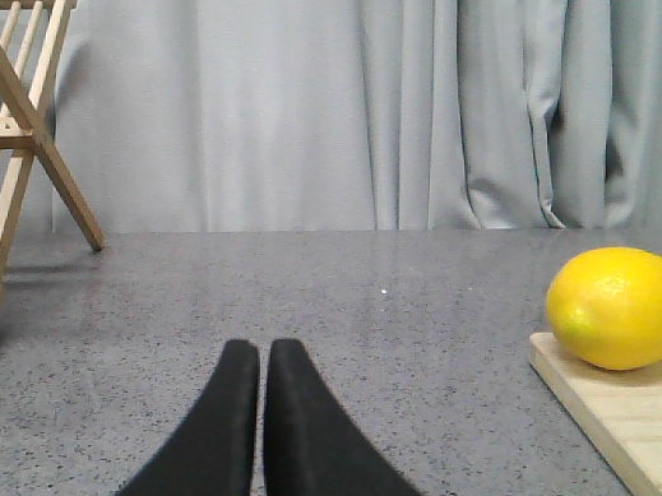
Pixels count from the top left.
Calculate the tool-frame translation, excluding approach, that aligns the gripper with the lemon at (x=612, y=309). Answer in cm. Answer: Right by 17.8 centimeters, then down by 8.9 centimeters.
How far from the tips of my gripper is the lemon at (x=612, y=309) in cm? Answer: ~26.9 centimeters.
